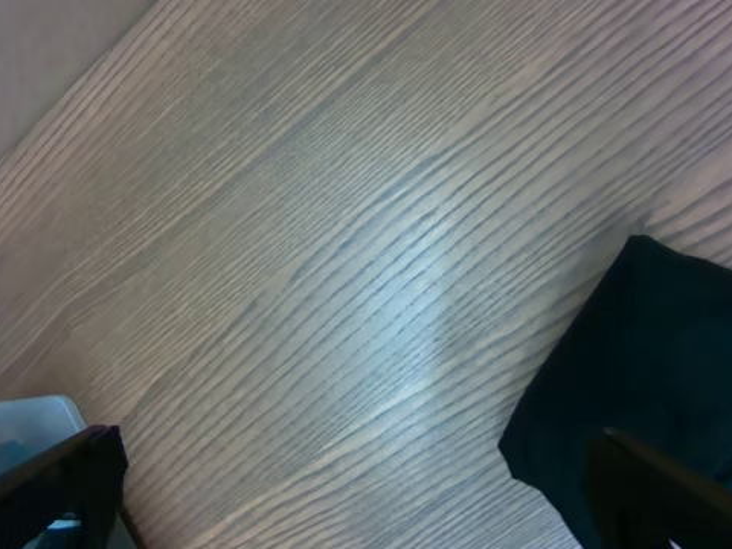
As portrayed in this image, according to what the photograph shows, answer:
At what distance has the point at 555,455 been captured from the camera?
314mm

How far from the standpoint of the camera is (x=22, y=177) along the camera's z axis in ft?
1.426

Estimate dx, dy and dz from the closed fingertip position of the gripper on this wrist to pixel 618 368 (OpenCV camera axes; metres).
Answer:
(0.155, 0.022, 0.207)

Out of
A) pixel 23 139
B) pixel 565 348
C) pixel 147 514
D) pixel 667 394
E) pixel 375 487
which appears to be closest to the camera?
pixel 667 394

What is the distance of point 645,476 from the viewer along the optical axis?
0.077 metres

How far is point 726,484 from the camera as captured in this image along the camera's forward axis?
28.1cm

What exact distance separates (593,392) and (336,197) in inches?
8.53

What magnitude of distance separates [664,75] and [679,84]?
1.1 centimetres

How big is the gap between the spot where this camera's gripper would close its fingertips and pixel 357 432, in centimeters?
27.6

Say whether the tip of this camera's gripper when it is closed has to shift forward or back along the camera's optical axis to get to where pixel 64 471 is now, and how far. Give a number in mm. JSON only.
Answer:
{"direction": "back", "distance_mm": 20}

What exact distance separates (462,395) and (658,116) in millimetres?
223

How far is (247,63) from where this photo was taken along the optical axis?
0.388 meters

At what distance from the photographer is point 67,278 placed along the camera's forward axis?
0.420 meters

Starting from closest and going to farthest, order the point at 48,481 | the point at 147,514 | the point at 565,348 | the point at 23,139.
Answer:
the point at 48,481, the point at 565,348, the point at 147,514, the point at 23,139

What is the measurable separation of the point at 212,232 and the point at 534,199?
0.794ft

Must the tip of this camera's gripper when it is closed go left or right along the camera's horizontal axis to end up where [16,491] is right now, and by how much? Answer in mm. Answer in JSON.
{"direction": "left", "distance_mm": 44}

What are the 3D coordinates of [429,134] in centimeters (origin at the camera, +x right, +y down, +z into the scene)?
(4.5, -10.0, 35.4)

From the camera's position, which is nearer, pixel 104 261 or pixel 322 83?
pixel 322 83

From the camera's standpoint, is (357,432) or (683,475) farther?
(357,432)

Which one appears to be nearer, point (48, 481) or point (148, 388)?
point (48, 481)

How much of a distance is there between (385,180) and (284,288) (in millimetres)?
111

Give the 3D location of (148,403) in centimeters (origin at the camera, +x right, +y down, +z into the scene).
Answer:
(-17.8, 10.5, 39.8)

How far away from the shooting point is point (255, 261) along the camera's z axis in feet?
1.250

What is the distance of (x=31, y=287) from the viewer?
1.406 feet

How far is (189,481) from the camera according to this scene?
0.388 meters

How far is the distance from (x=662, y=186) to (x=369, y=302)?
0.677 feet

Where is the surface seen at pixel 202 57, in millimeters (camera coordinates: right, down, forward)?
(-134, -177, 397)
